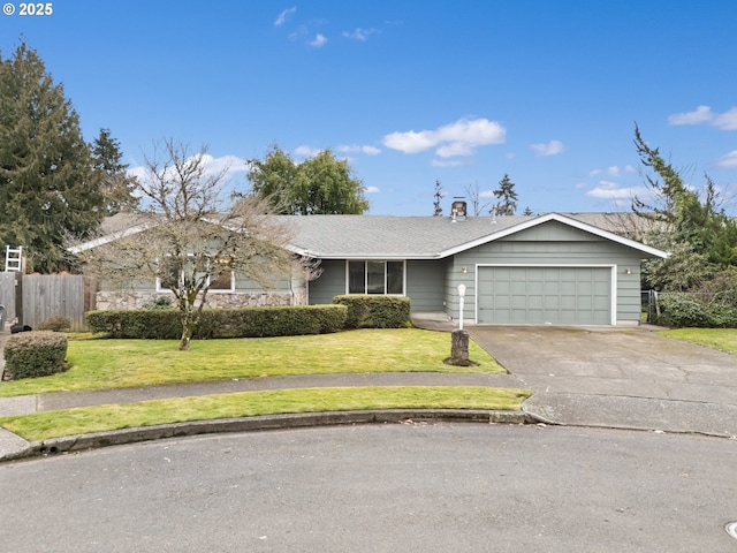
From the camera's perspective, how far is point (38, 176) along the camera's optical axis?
97.5 feet

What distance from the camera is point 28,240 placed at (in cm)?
2889

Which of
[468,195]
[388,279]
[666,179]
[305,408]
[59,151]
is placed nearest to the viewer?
[305,408]

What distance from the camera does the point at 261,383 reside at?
825 centimetres

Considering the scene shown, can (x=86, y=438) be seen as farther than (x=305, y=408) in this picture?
No

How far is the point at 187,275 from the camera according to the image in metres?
13.1

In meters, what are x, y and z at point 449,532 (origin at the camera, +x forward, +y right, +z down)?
(3.46, 0.60, 1.89)

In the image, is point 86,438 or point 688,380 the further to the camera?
point 688,380

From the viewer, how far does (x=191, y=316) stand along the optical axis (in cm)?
1138

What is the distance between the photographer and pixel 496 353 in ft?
37.0

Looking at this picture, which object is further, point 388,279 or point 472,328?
point 388,279

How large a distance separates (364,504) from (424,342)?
8.60m

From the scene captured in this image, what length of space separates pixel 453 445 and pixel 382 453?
0.88 meters

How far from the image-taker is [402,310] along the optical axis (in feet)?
50.9

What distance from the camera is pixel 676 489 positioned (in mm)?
4297

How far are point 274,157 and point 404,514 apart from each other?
38.4 meters

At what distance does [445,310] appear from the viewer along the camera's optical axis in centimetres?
1873

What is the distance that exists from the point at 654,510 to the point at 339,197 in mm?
36726

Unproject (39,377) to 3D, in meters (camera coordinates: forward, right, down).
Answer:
(8.52, -5.95, 1.82)

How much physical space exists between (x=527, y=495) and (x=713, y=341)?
12338 millimetres

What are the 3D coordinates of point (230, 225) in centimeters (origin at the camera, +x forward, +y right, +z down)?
(1084, -317, -118)

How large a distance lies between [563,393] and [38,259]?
32.2 m

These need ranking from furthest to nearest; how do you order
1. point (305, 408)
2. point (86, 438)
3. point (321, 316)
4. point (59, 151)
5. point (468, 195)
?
point (468, 195) → point (59, 151) → point (321, 316) → point (305, 408) → point (86, 438)
